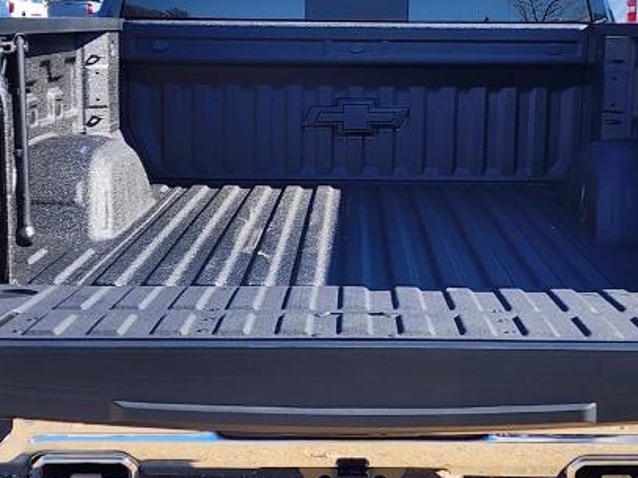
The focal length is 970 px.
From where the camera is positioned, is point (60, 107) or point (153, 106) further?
point (153, 106)

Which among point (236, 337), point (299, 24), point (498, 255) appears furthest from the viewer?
point (299, 24)

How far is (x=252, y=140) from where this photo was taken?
4.04 m

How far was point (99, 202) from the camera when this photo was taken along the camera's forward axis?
329 cm

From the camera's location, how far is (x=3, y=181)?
8.93ft

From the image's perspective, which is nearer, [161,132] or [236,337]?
[236,337]

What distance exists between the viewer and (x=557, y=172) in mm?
3941

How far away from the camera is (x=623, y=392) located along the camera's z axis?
7.26 feet

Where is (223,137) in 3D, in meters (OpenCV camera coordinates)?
(-0.40, -0.42, 4.05)

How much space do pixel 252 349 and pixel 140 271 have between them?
922 mm

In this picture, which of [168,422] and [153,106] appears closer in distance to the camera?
[168,422]

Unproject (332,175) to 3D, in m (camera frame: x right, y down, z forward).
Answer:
(0.06, -0.27, 4.06)

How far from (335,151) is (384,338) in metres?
1.91

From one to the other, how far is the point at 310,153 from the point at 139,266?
121 centimetres

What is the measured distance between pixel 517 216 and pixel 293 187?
95cm

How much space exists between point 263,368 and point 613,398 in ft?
2.64

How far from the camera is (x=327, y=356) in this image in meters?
2.19

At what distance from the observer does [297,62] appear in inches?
152

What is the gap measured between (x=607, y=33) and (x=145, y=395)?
92.4 inches

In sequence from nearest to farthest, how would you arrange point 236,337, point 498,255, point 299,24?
point 236,337 → point 498,255 → point 299,24

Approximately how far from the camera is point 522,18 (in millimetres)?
3971

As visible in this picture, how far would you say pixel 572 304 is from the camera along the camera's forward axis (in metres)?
2.54

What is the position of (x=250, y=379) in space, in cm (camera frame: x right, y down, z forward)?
(-15, 32, 221)
